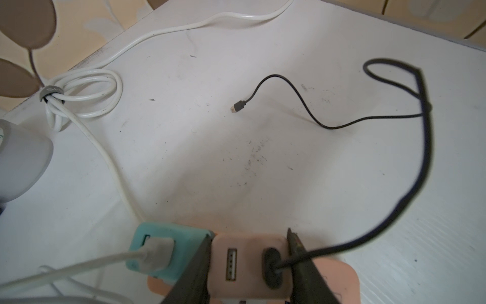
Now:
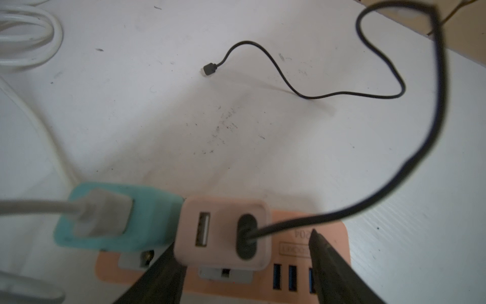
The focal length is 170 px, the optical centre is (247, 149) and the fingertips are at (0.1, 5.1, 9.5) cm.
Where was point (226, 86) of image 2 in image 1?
[254, 120]
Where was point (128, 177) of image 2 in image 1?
[180, 208]
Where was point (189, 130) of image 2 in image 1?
[225, 164]
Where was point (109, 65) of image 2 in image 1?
[159, 112]
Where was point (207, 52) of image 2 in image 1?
[236, 90]
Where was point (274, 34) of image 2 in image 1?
[296, 65]
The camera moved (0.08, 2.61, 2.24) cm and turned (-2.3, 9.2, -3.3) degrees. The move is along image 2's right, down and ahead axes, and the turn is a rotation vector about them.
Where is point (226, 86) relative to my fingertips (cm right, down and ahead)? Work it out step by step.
Same point in image 1: (254, 120)
Lens distortion: small
With the camera's turn undone = (254, 120) rotated by (2.3, -9.2, 3.3) degrees = (228, 112)
Parallax in y = 112 − 86 = 26 px
Pixels from centre = 112 − 149 = -37 px
Depth = (focal length × move down − pixels from centre × move ahead) / parallax = (170 × 2.61 − (-37) × 2.24) / 26 = (443.7 − (-82.88)) / 26 = 526.58 / 26 = 20.3 cm
Right of the camera ≈ -2.5 cm
Down from the camera ≈ -7.0 cm
From the fingertips = (right, down, depth) − fingertips = (-2.5, -7.0, 20.3) − (0.1, 5.1, 9.5) = (-2.6, -12.1, 10.8) cm
Would the fingertips close on that exact spot? no
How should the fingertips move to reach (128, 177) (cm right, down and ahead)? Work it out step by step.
Same point in image 1: (180, 208)
Lens distortion: small, but non-square pixels can throw off triangulation
Depth ≈ 16.1 cm
Right of the camera ≈ -11.2 cm
Down from the camera ≈ 2.5 cm
From the fingertips = (right, down, depth) − fingertips = (-11.2, 2.5, 16.1) − (0.1, 5.1, 9.5) = (-11.3, -2.6, 6.6) cm
Would the fingertips close on that exact spot? no
